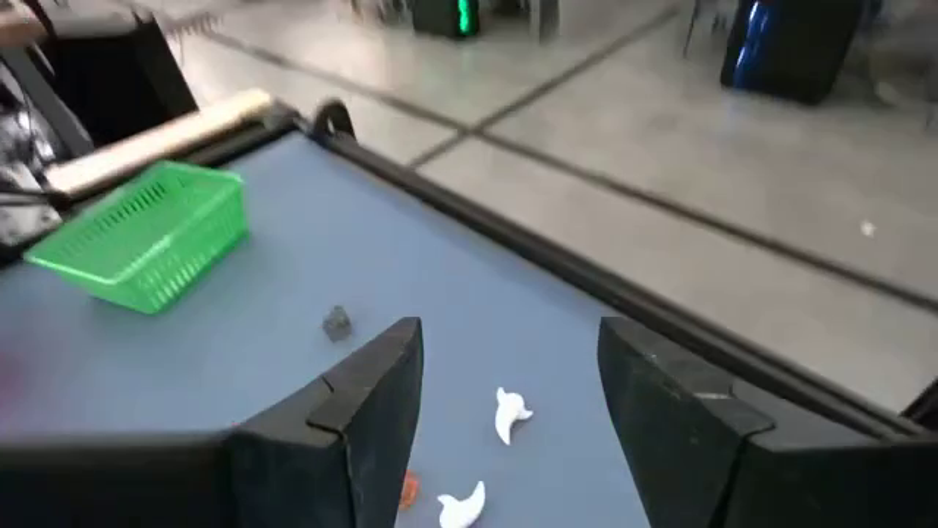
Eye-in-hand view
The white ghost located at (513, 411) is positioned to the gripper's right.
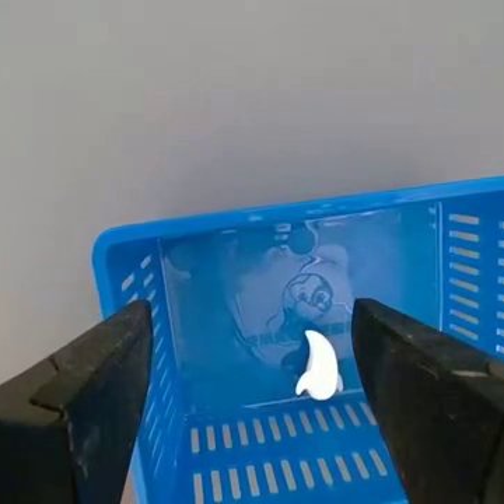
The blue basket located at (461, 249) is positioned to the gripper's right.
